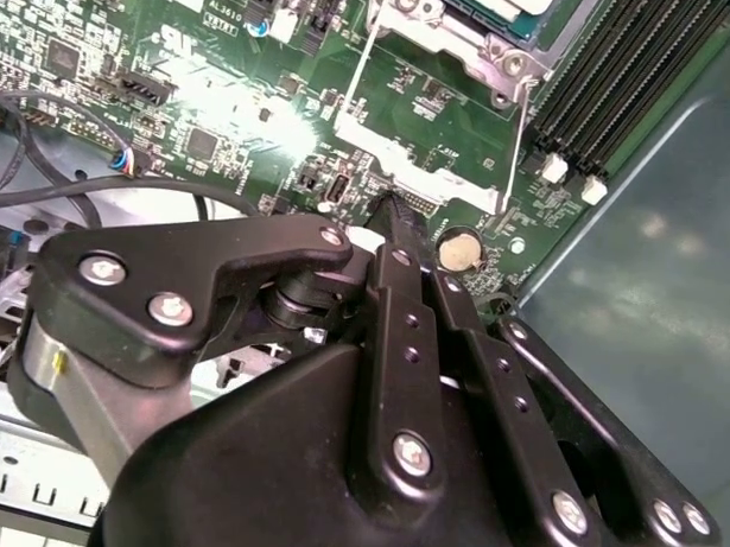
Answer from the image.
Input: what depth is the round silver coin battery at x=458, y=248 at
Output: 21.9 cm
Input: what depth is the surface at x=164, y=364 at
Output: 7.0 cm
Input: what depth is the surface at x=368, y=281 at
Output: 11.9 cm
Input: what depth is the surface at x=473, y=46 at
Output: 17.2 cm
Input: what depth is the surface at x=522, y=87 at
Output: 18.3 cm
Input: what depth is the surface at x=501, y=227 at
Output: 22.0 cm
